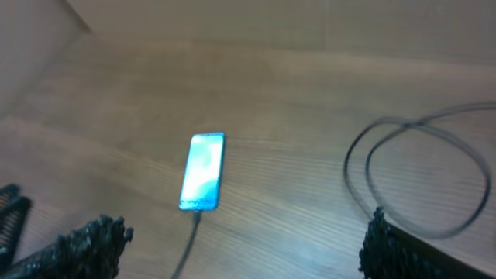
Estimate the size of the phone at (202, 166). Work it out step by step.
Physical size: about 16.1 cm
Edge pixels: (197, 209), (206, 133)
Apparent size = sqrt((206 - 197)^2 + (209 - 133)^2) = 77 px
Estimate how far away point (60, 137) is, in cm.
66.2
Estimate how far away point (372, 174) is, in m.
0.426
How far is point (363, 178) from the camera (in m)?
0.427
